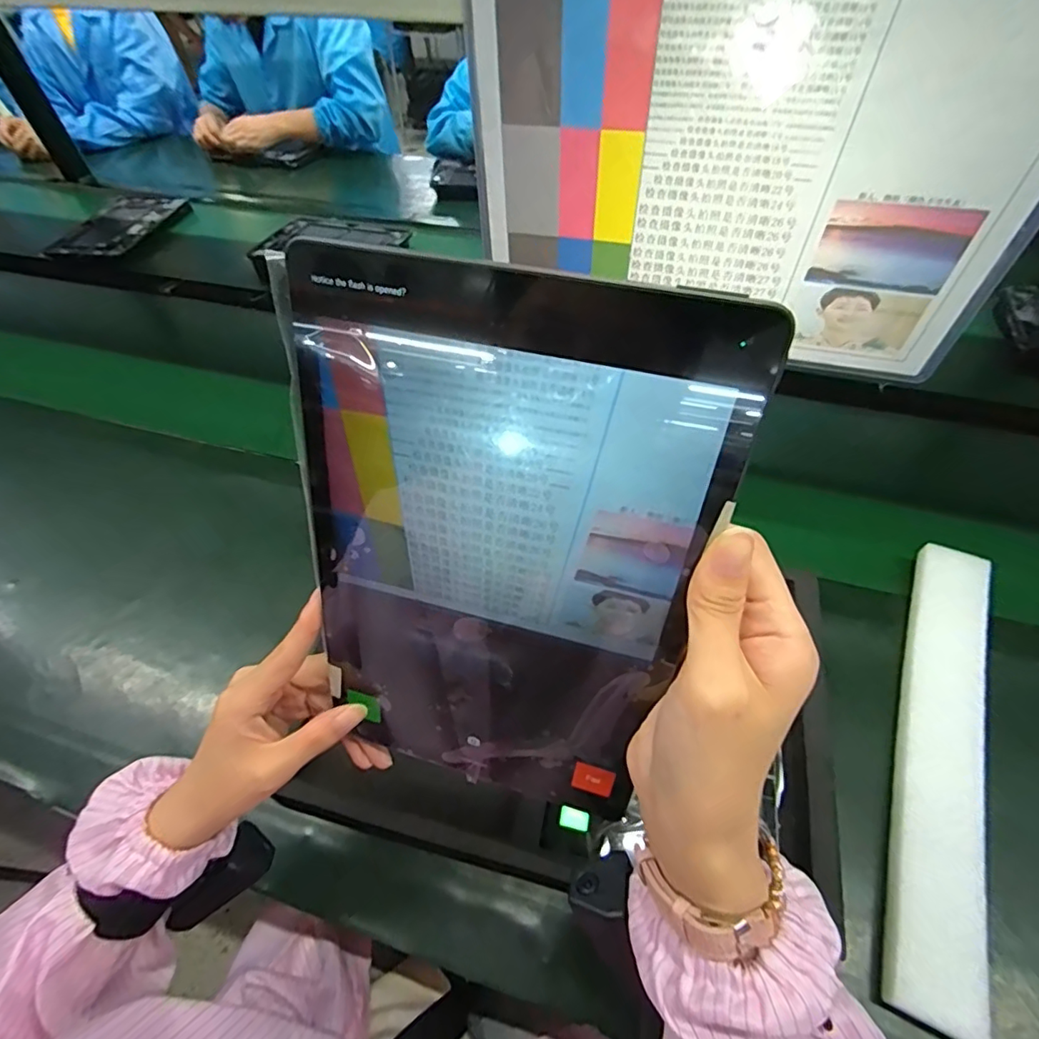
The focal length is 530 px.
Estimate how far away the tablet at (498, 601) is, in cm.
22.9
